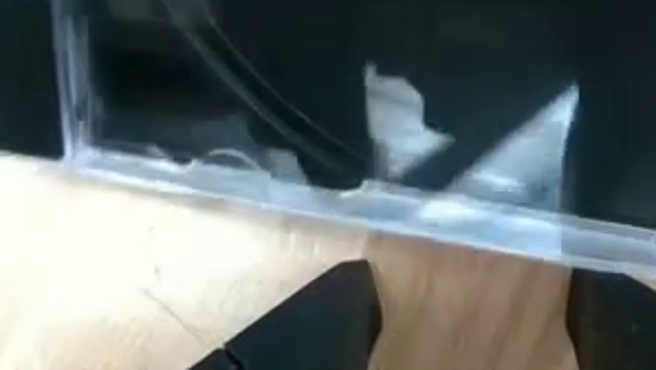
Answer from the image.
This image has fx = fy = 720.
From where this photo was taken, how far away is the point at <617, 249> in mm? A rough figure will do. Write numbers in words.
Answer:
ninety-three millimetres
What's the depth to the point at <36, 219> in mm? A rough figure will do. Write numbers in words.
Answer:
one hundred five millimetres
Not the pixel distance, the real one: how far is the point at <619, 25> from the point at <40, 29> in mm? A rough figure will do. Write numbers in words.
Answer:
seventy-seven millimetres
what is distance of the point at <164, 144> to the camera
Use mm. A rough figure will do. Write numbers in words.
Answer:
one hundred two millimetres
What's the depth of the point at <619, 25> in this frame in mm? A rough figure will do. Write numbers in words.
Answer:
eighty-six millimetres
The point at <36, 219> from the point at <164, 144>, distance in mm? A rough figure will do. Write numbers in words.
Answer:
twenty-one millimetres
what depth is the point at <40, 29> at
Use mm. A rough figure will do. Write numbers in words.
Answer:
one hundred one millimetres
How far is it from the point at <20, 91> over to the point at <617, 249> in mm? A rough figure will do. Write numbers in words.
Answer:
eighty-five millimetres
